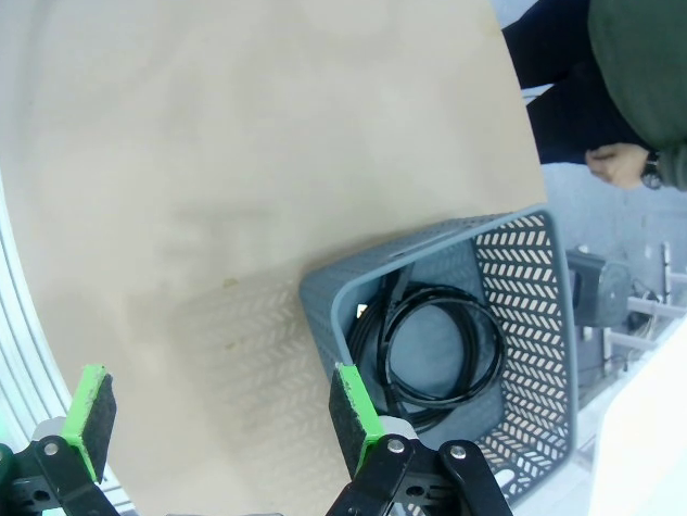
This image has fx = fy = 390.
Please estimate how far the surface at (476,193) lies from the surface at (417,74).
5.9 in
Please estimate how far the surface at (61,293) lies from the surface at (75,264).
1.2 in
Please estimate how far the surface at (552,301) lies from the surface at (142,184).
15.7 in
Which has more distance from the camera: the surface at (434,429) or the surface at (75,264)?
the surface at (434,429)
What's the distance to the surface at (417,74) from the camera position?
15.5 in
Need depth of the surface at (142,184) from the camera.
12.3 in
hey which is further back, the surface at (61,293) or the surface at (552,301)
the surface at (552,301)
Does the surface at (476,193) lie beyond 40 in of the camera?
no
